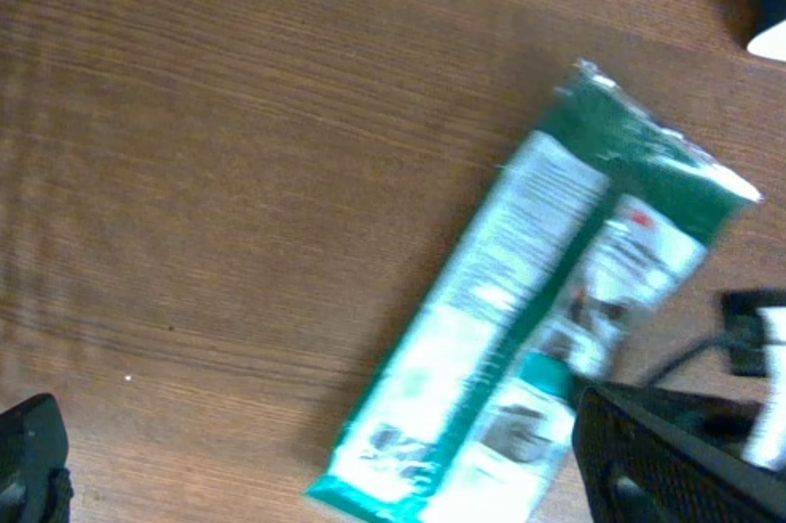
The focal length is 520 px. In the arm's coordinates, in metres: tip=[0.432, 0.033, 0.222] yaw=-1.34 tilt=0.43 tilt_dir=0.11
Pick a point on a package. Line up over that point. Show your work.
Package: pixel (606, 209)
Going straight down, the gripper lands at: (303, 277)
Error right in the picture: about 0.188 m
Error up in the picture: about 0.044 m
Picture right, in the arm's axes = (cos(yaw), sin(yaw)) = (cos(-1.34), sin(-1.34)) = (0.229, -0.973)
Picture up, in the arm's axes = (-sin(yaw), cos(yaw)) = (0.973, 0.229)
Move = error right * picture right + error up * picture up = 0.188 * (0.229, -0.973) + 0.044 * (0.973, 0.229) = (0.086, -0.173) m
Goal = tip + move = (0.432, 0.033) + (0.086, -0.173) = (0.518, -0.140) m
Length of the move = sqrt(0.086^2 + (-0.173)^2) = 0.193 m
Lined up before the move (within 0.02 m)? 0.193 >= 0.02, so no
